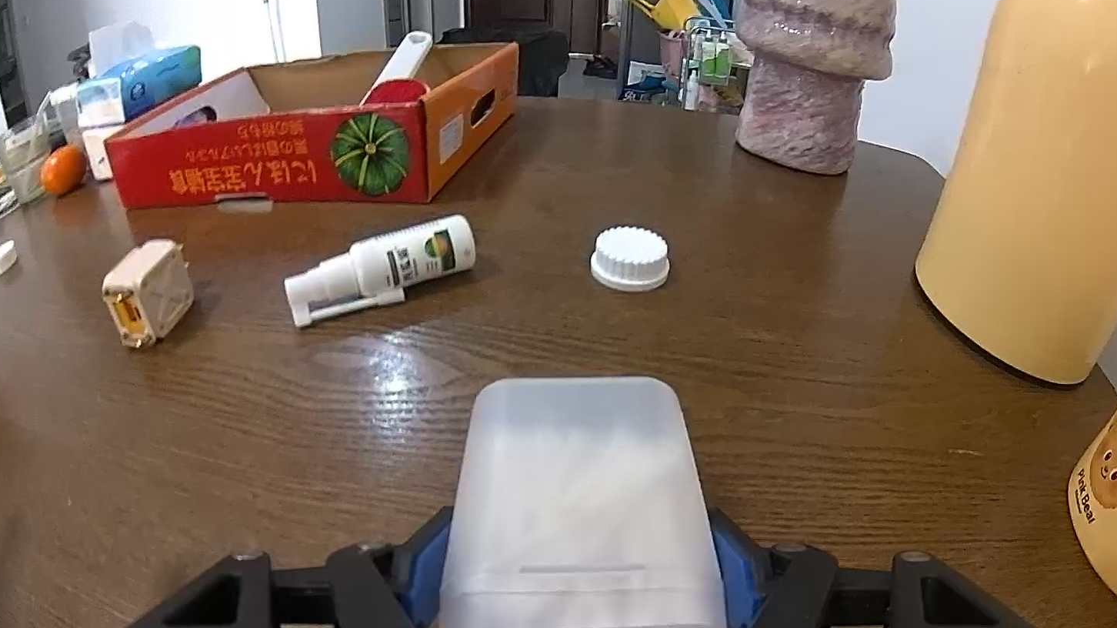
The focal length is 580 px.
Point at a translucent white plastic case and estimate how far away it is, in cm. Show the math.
Pixel: (581, 499)
Edge pixels: (449, 532), (710, 528)
Span in the image = √((710 − 449)² + (532 − 528)²) = 261 px
True span ≈ 5.4 cm
Depth = focal length × true span ÷ span in the image = 580 × 5.4 ÷ 261 = 12.0 cm
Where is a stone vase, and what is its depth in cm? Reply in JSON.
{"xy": [812, 29], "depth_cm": 34.4}
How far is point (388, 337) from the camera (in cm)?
25.3
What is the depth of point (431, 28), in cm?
344.9
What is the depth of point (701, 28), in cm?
173.2
